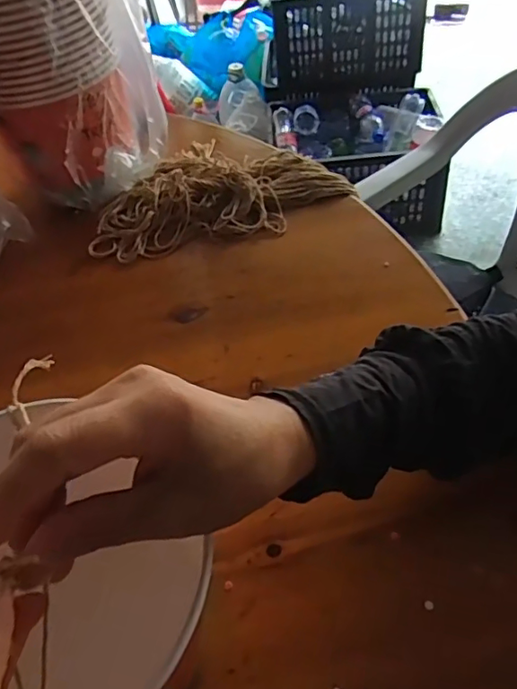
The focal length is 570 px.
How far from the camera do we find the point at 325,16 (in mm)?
1548

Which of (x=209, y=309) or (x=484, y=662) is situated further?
(x=209, y=309)

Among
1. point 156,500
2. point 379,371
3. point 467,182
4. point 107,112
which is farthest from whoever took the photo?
point 467,182

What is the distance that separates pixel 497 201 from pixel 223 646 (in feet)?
5.529

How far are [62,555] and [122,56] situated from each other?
0.511 metres

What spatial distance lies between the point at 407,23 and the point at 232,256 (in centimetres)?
145.6

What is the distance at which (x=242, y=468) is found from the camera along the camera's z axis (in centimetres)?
22.9

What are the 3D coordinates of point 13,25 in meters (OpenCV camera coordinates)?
(-0.214, -0.279, 0.475)

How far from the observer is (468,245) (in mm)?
1654

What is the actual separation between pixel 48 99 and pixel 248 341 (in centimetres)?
30.1

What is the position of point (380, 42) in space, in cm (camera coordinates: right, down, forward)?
(36.6, -91.1, 163.9)

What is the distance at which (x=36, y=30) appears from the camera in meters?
0.480

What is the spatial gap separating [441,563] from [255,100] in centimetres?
163.0

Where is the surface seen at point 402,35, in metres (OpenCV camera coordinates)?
(0.438, -0.942, 1.652)

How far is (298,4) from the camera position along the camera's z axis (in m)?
1.535

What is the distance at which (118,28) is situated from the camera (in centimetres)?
53.1

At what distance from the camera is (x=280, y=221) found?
1.943 ft

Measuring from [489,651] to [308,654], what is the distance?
0.103 meters

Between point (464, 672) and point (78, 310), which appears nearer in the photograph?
point (464, 672)

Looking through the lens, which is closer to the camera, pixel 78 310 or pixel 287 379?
pixel 287 379

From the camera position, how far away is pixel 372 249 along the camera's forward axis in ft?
1.808

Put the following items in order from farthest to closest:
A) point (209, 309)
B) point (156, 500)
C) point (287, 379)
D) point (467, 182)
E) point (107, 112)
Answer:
1. point (467, 182)
2. point (107, 112)
3. point (209, 309)
4. point (287, 379)
5. point (156, 500)

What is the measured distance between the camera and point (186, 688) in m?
0.339
